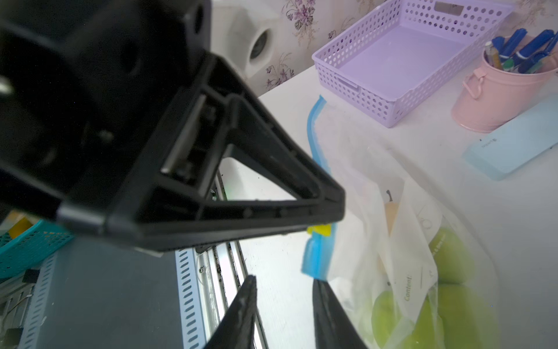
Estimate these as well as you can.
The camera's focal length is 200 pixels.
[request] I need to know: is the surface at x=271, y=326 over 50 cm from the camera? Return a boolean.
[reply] false
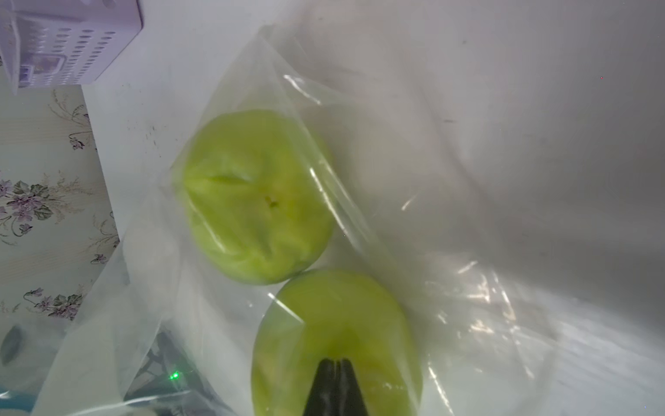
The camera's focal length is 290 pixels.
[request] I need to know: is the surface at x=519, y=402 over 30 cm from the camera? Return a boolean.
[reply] false
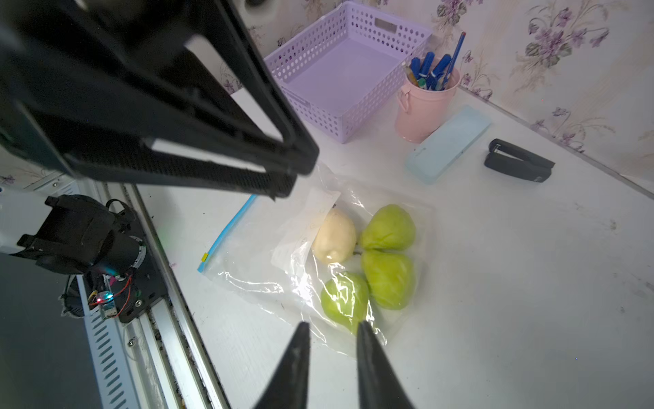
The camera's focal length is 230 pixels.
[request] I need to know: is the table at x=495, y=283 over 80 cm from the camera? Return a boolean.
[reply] false
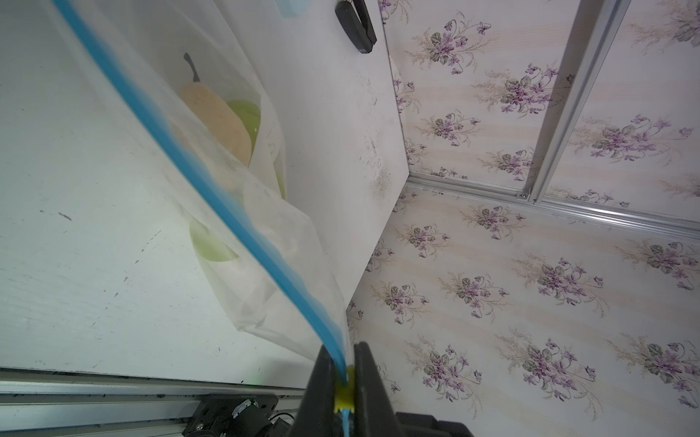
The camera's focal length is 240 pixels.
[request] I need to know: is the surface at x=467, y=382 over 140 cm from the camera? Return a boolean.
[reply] false
